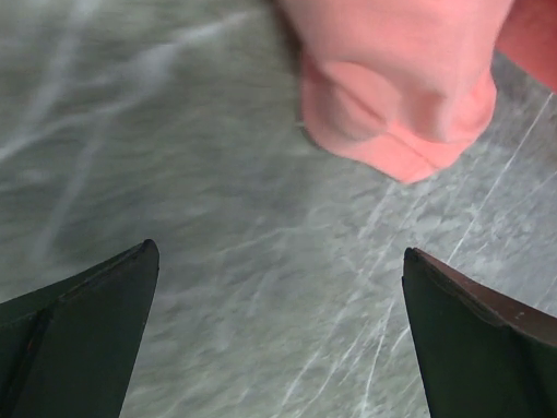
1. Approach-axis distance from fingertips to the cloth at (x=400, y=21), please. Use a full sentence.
To be level with the cloth, the gripper must still advance 58 millimeters.
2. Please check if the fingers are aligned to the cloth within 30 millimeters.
No.
